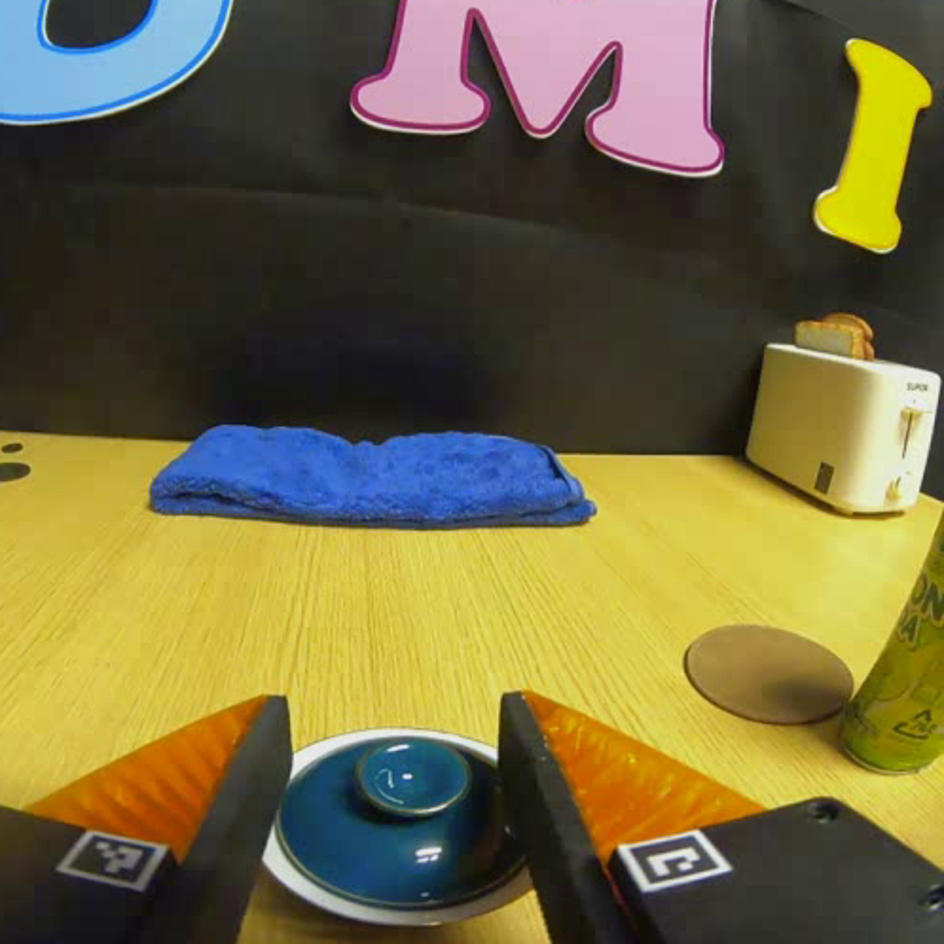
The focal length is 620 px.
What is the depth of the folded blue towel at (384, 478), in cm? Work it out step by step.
True span ≈ 33.5 cm
Edge pixels: (161, 471), (581, 486)
Span in pixels = sqrt((581 - 161)^2 + (486 - 471)^2) = 420 px
Distance from the camera = focal length * true span / span in pixels = 620 * 33.5 / 420 = 49.5 cm
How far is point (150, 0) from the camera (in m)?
0.396
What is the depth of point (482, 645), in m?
0.285
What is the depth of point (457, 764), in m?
0.120
